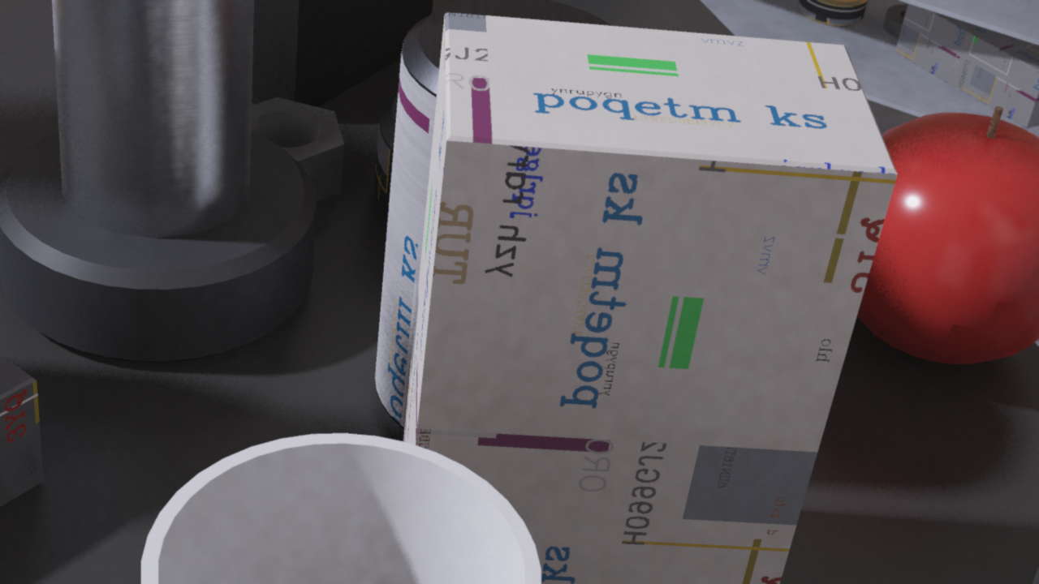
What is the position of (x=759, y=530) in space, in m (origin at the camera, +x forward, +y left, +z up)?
(0.427, -0.060, -0.060)

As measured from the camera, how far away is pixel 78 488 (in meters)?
0.47

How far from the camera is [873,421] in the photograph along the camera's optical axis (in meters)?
0.54

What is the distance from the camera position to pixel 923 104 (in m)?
2.00

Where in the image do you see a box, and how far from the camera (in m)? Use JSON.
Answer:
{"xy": [642, 286], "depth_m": 0.380}

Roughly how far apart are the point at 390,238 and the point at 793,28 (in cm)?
171.5

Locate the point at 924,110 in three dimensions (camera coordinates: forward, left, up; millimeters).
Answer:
(1993, -473, 212)

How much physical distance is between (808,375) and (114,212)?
0.22 meters

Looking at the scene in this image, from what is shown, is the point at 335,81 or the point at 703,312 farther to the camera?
the point at 335,81

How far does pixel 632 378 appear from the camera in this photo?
0.40 metres

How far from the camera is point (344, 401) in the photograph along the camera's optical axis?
518 mm

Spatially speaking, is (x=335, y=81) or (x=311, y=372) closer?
(x=311, y=372)

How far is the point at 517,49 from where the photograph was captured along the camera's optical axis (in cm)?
39.0

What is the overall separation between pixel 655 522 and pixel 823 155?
0.356ft

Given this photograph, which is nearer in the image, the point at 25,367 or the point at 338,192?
the point at 25,367

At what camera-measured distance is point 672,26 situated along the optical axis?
74.5 cm

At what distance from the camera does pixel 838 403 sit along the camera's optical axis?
545 mm

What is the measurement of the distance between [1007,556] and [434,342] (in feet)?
0.67
